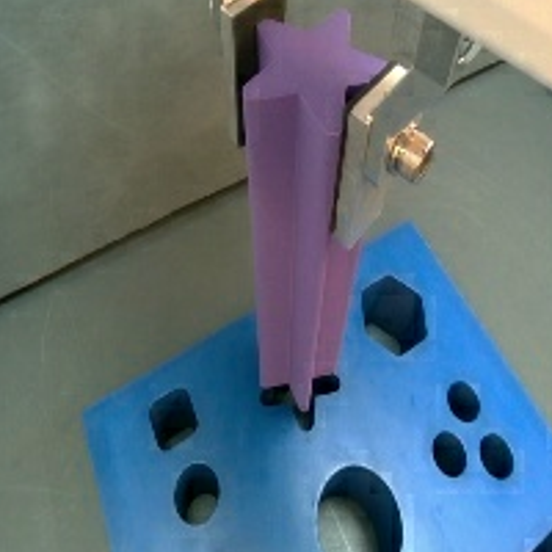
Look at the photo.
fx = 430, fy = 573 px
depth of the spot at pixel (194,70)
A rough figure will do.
13 in

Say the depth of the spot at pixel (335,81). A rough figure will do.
5 in

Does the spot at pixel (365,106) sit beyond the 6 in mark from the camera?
No

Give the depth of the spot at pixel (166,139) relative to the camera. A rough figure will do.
13 in

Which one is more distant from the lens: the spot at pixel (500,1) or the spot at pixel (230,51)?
The spot at pixel (230,51)

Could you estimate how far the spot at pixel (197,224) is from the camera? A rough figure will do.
14 in

